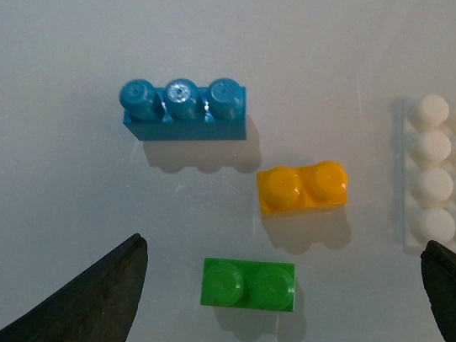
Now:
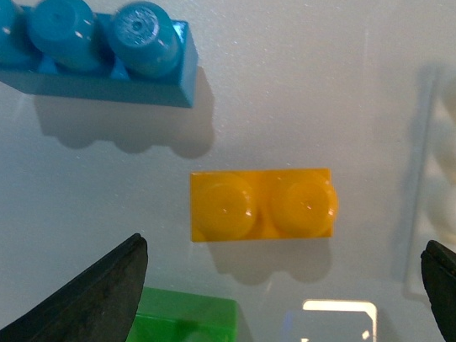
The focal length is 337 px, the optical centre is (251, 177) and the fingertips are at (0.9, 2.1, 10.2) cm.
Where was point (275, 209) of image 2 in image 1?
[311, 184]
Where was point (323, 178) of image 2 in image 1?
[337, 165]
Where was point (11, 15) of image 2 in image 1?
[152, 93]
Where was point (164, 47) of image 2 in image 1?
[237, 101]
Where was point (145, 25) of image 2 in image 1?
[227, 90]
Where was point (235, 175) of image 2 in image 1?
[285, 167]
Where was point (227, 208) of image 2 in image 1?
[285, 183]
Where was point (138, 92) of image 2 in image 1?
[215, 131]
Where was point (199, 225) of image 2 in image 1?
[267, 200]
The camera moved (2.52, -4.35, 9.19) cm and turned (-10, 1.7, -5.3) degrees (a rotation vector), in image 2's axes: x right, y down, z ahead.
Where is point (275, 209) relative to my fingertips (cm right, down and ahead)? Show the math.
Same point in image 1: (311, 184)
Lens distortion: small
Without the rotation = (311, 184) rotated by (10, -1.7, 5.3) degrees = (303, 130)
Parallax in y = 130 − 209 = -79 px
Pixels from centre = 130 − 177 = -47 px
Depth = (focal length × move down − pixels from centre × move ahead) ÷ parallax = (337 × (-4.35) − (-47) × 9.19) ÷ (-79) = (-1465.95 − (-431.93)) ÷ (-79) = -1034.02 ÷ (-79) = 13.1 cm
Right of the camera = (x − centre x) × depth ÷ focal length = (275 − 251) × 13.1 ÷ 337 = 0.9 cm
Down from the camera = (y − centre y) × depth ÷ focal length = (209 − 177) × 13.1 ÷ 337 = 1.2 cm
Offset = (right, down, depth) − fingertips = (0.9, 1.2, 13.1) − (0.9, 2.1, 10.2) = (0.0, -0.9, 2.9) cm
Between the fingers? no
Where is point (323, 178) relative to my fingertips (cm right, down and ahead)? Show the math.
Same point in image 1: (337, 165)
Lens distortion: small
Without the rotation = (337, 165) rotated by (10, -1.7, 5.3) degrees = (331, 113)
Parallax in y = 113 − 178 = -65 px
Pixels from centre = 113 − 177 = -64 px
Depth = (focal length × move down − pixels from centre × move ahead) ÷ parallax = (337 × (-4.35) − (-64) × 9.19) ÷ (-65) = (-1465.95 − (-588.16)) ÷ (-65) = -877.79 ÷ (-65) = 13.5 cm
Right of the camera = (x − centre x) × depth ÷ focal length = (323 − 251) × 13.5 ÷ 337 = 2.9 cm
Down from the camera = (y − centre y) × depth ÷ focal length = (178 − 177) × 13.5 ÷ 337 = 0.0 cm
Offset = (right, down, depth) − fingertips = (2.9, 0.0, 13.5) − (0.9, 2.1, 10.2) = (2.0, -2.1, 3.3) cm
Between the fingers? no
